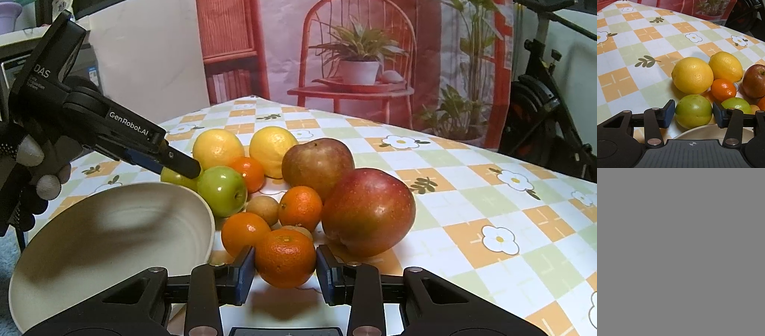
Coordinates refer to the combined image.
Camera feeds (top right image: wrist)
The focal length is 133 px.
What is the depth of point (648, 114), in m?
0.090
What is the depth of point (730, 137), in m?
0.062
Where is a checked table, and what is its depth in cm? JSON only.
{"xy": [616, 51], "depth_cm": 22.7}
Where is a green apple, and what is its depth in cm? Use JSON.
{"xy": [694, 111], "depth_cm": 14.7}
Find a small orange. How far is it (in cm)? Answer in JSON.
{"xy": [723, 89], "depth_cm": 20.0}
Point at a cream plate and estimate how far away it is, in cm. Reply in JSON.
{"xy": [704, 130], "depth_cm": 14.7}
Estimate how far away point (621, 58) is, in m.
0.219
